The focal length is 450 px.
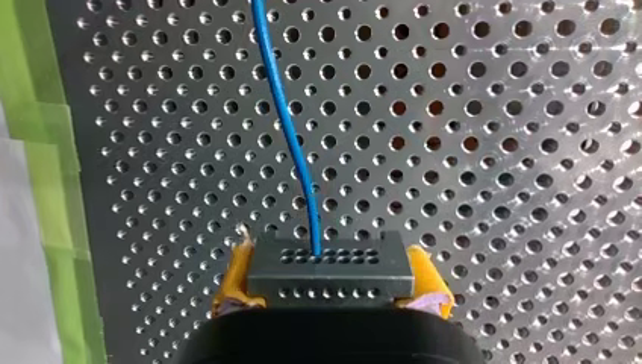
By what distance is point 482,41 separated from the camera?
0.236 metres

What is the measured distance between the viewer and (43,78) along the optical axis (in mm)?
294

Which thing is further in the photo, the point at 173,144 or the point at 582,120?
the point at 173,144

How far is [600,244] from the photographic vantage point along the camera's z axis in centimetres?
26.0

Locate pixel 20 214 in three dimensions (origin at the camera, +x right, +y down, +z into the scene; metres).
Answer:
(-0.224, 0.015, 0.339)

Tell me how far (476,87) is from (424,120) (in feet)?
0.104

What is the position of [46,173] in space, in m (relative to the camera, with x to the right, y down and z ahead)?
(-0.193, -0.015, 0.320)

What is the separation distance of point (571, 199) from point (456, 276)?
79 millimetres

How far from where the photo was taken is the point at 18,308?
0.377 meters

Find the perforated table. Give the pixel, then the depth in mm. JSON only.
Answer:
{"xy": [492, 152], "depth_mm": 254}

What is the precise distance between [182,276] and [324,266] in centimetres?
24.1

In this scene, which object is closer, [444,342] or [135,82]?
[444,342]

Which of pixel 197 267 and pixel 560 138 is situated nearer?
pixel 560 138

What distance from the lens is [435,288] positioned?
0.114 metres

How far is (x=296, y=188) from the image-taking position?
0.936 ft

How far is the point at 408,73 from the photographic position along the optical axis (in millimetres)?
249

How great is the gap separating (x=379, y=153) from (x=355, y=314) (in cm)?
19.0

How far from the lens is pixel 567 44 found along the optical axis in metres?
0.229
